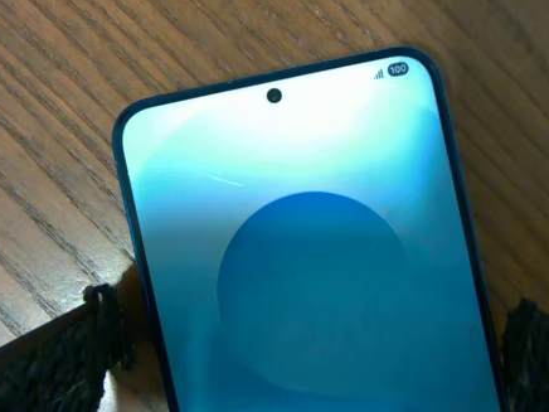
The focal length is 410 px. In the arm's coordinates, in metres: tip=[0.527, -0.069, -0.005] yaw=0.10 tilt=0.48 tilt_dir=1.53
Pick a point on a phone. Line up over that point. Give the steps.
Phone: at (290, 174)
Spot straight below the gripper: (307, 330)
Gap right in the picture ≈ -0.004 m
Gap up in the picture ≈ 0.037 m
Picture right, in the arm's axes = (cos(yaw), sin(yaw)) = (cos(0.10), sin(0.10)) = (0.995, 0.100)
Picture up, in the arm's axes = (-sin(yaw), cos(yaw)) = (-0.100, 0.995)
Move = gap right × picture right + gap up × picture up = -0.004 × (0.995, 0.100) + 0.037 × (-0.100, 0.995) = (-0.008, 0.036) m
Target = tip + move = (0.527, -0.069) + (-0.008, 0.036) = (0.519, -0.033) m
Length of the move = √((-0.008)² + 0.036²) = 0.037 m
Lined up to begin with (within 0.02 m)? 0.037 ≥ 0.02, so no
